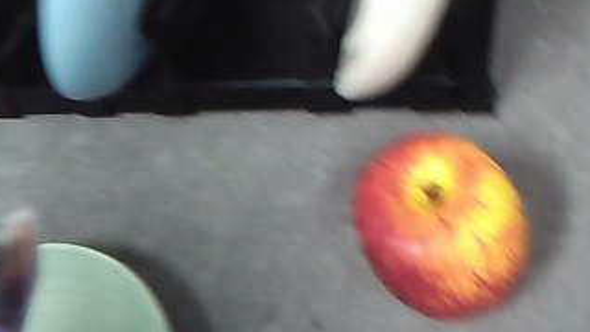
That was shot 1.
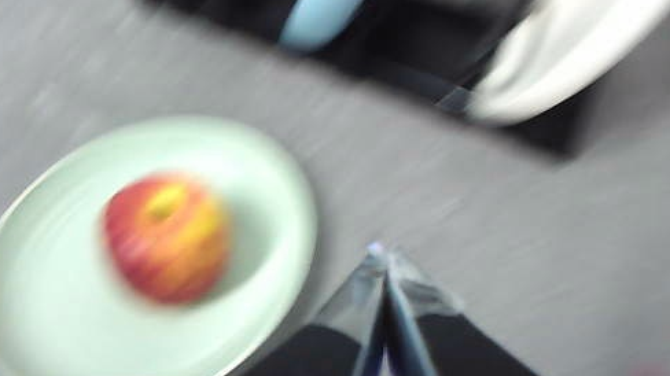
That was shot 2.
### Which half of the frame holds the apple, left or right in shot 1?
right

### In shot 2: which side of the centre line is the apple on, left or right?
left

